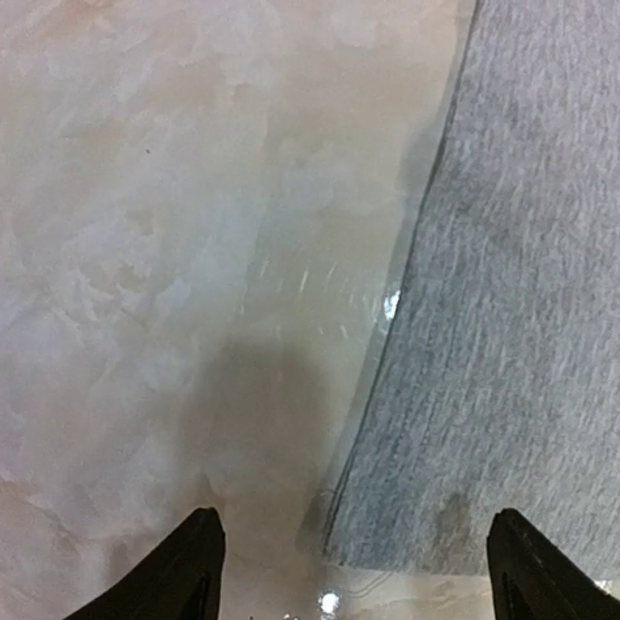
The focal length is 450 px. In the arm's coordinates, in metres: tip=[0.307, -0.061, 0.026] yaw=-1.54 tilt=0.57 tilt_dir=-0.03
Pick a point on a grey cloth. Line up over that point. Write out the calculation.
Grey cloth: pixel (576, 377)
Going straight down, the gripper lands at: (352, 504)
Error right in the picture ≈ 0.069 m
Error up in the picture ≈ 0.036 m
Picture right, in the arm's axes = (cos(yaw), sin(yaw)) = (cos(-1.54), sin(-1.54)) = (0.031, -1.000)
Picture up, in the arm's axes = (-sin(yaw), cos(yaw)) = (1.000, 0.031)
Move = error right · picture right + error up · picture up = 0.069 · (0.031, -1.000) + 0.036 · (1.000, 0.031) = (0.038, -0.068) m
Goal = tip + move = (0.307, -0.061) + (0.038, -0.068) = (0.345, -0.129) m
Length of the move = √(0.038² + (-0.068)²) = 0.078 m
Lined up to begin with (within 0.02 m)? 0.078 ≥ 0.02, so no
